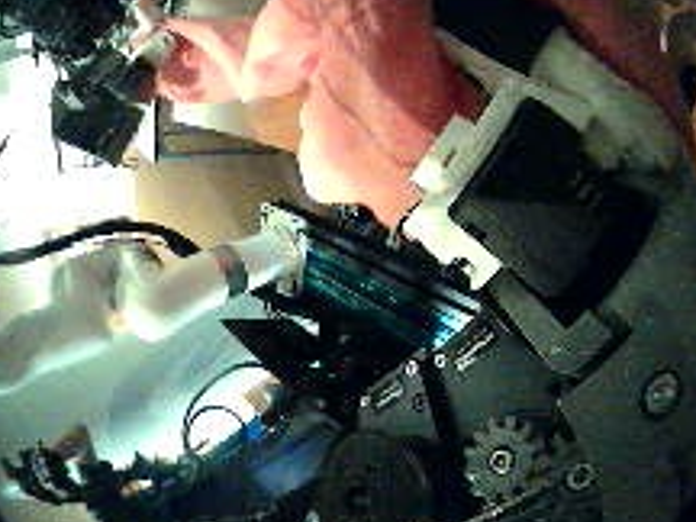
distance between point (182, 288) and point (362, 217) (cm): 33
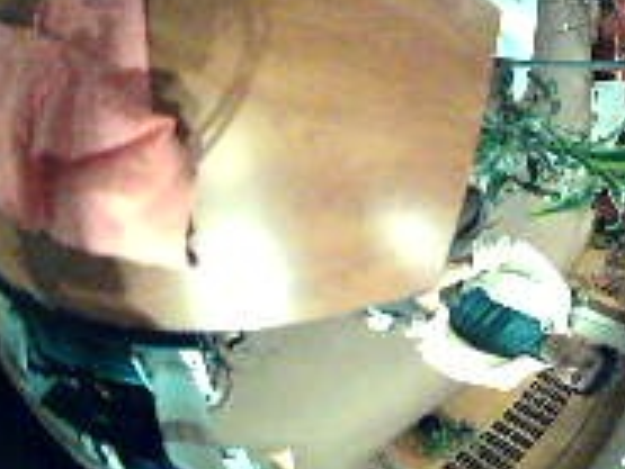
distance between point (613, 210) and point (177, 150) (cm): 644
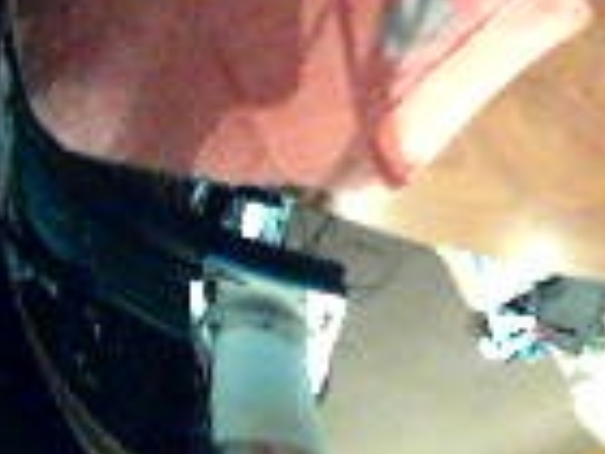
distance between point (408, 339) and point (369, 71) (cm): 143
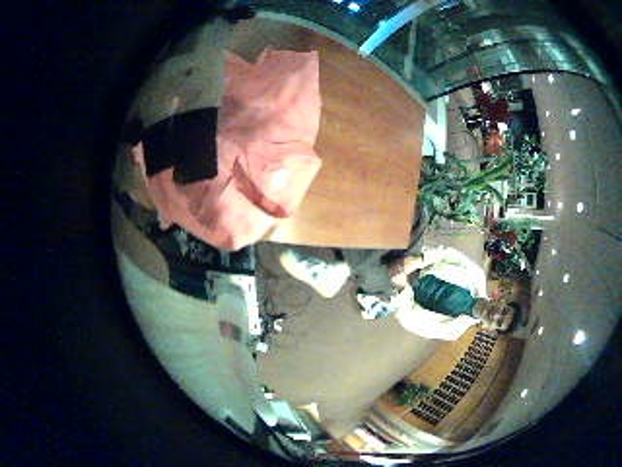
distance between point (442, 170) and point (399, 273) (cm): 64
